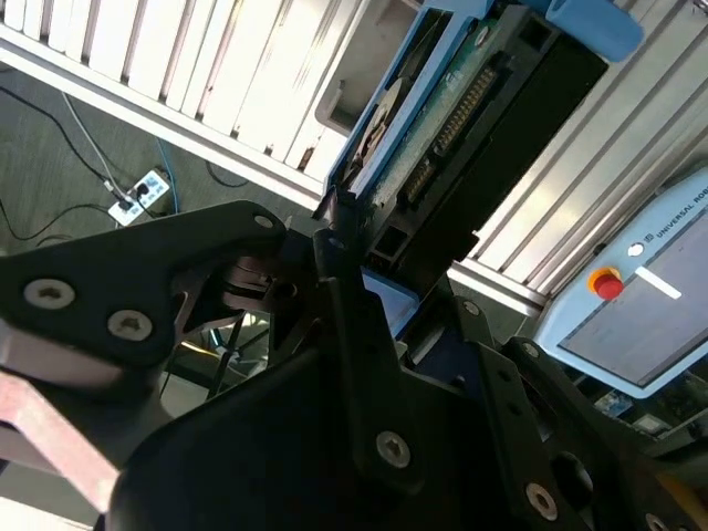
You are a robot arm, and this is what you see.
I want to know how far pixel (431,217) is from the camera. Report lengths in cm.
12.1

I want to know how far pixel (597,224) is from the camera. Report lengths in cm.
52.1

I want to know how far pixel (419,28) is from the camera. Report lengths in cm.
18.1

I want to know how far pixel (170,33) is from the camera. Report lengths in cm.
42.3

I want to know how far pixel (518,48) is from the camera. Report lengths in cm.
10.1

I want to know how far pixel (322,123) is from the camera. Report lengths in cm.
45.6

